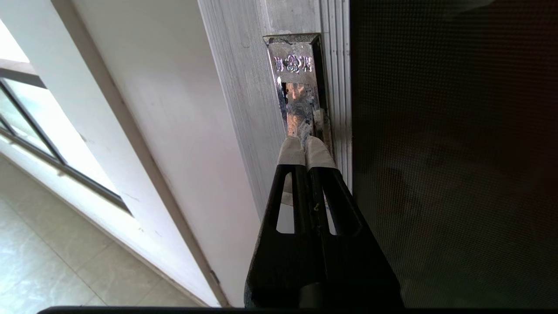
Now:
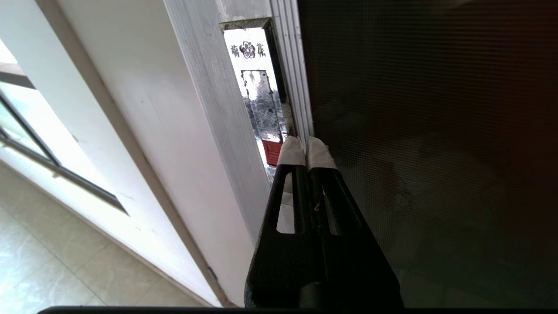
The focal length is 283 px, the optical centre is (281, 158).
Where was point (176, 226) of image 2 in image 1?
[180, 229]
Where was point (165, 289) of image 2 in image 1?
[166, 291]
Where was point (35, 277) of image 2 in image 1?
[37, 275]
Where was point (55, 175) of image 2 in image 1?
[60, 174]
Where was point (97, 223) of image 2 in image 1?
[100, 222]
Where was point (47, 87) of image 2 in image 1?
[58, 87]
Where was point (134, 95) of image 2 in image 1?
[144, 97]
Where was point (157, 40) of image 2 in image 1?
[171, 44]
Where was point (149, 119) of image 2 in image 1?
[158, 122]
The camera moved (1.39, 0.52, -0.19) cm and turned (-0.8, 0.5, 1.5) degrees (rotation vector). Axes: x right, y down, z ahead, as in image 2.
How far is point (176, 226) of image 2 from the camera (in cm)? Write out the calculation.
Same point in image 1: (180, 229)
Lens distortion: small
Without the rotation = (180, 229) rotated by (0.8, -0.5, -1.5) degrees = (179, 228)
Shift in x = 179 - 176 = 3 px, too small to triangulate
Estimated depth ≈ 98.7 cm
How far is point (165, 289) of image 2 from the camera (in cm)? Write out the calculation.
Same point in image 1: (166, 291)
Lens distortion: small
Without the rotation = (166, 291) rotated by (0.8, -0.5, -1.5) degrees = (167, 290)
Shift in x = 167 - 165 = 2 px, too small to triangulate
Estimated depth ≈ 163.4 cm
